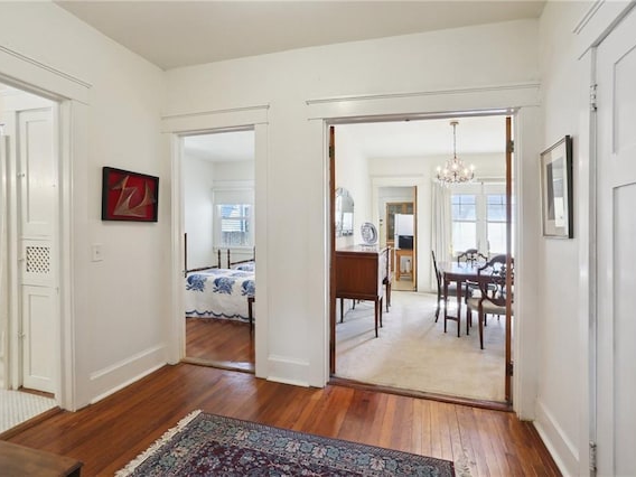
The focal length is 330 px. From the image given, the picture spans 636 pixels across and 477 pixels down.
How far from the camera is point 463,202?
6600 mm

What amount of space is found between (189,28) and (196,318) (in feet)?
11.8

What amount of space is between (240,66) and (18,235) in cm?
219

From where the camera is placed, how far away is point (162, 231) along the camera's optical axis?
306cm

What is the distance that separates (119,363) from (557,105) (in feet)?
11.5

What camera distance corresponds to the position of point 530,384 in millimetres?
2255

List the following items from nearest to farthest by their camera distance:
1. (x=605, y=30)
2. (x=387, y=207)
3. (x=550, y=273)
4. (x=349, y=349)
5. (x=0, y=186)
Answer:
(x=605, y=30), (x=550, y=273), (x=0, y=186), (x=349, y=349), (x=387, y=207)

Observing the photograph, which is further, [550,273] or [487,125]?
[487,125]

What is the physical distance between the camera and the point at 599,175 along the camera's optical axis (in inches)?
58.5

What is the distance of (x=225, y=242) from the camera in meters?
7.07

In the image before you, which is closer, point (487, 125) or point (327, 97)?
point (327, 97)

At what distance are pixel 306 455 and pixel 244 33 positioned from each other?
2.84m

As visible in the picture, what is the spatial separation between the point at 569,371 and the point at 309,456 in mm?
1466

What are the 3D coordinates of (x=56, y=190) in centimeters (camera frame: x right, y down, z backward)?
(-180, -33, -226)

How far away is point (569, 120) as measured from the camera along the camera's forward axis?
1790mm

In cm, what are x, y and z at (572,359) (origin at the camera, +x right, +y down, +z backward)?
(131, 62, -174)

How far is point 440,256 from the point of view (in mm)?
6713

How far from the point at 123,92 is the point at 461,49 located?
8.55 feet

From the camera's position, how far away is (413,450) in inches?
75.8

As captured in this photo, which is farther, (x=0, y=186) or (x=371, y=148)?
(x=371, y=148)

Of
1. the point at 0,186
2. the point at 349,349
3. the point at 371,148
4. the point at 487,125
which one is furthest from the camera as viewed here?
the point at 371,148

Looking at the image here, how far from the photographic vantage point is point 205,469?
5.68 ft

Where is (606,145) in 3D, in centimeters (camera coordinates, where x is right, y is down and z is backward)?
(122, -39, -144)
